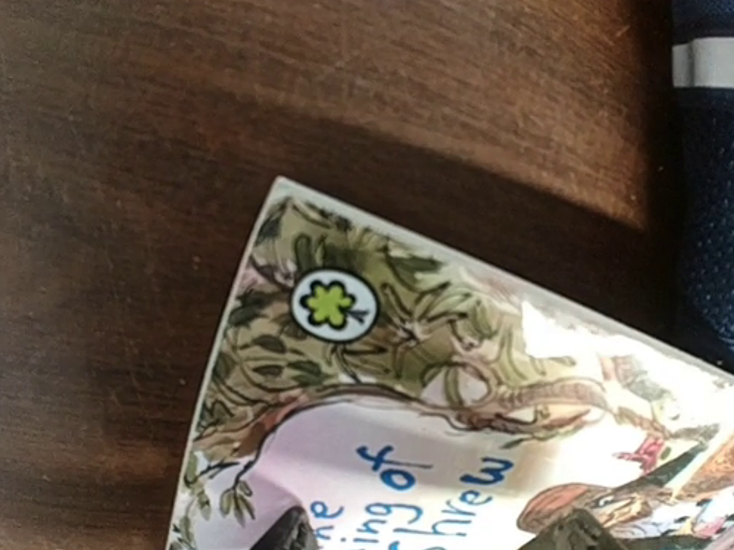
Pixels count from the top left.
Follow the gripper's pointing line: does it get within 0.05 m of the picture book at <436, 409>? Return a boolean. true
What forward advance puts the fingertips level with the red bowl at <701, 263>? not visible
